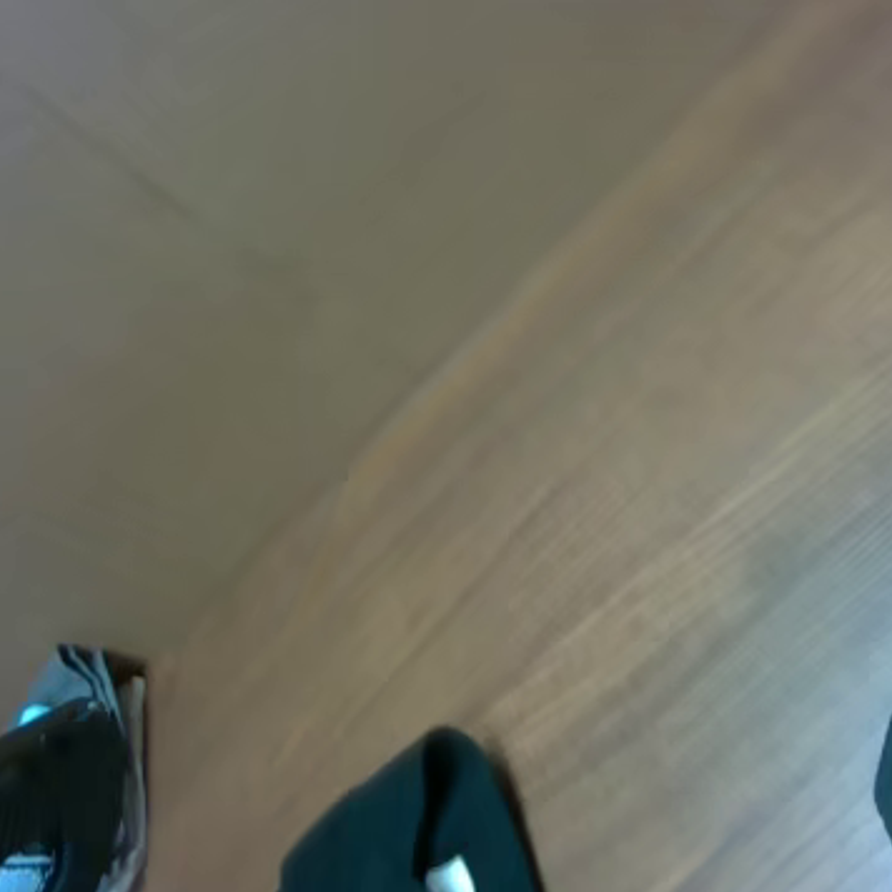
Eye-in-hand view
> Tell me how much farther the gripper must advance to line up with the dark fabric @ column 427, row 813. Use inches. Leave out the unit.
11.1
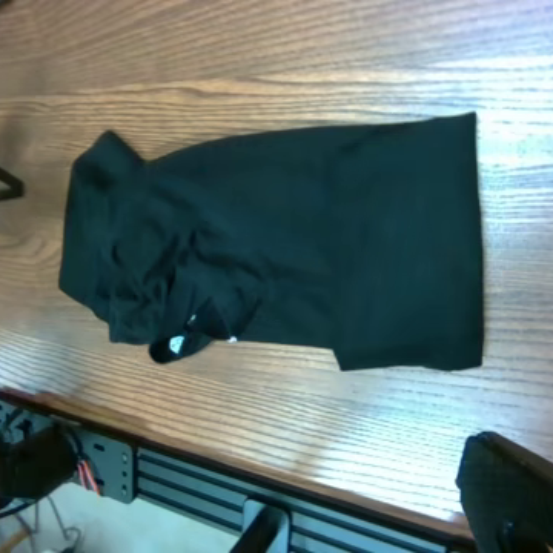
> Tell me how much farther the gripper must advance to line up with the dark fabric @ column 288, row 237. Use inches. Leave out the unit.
12.6
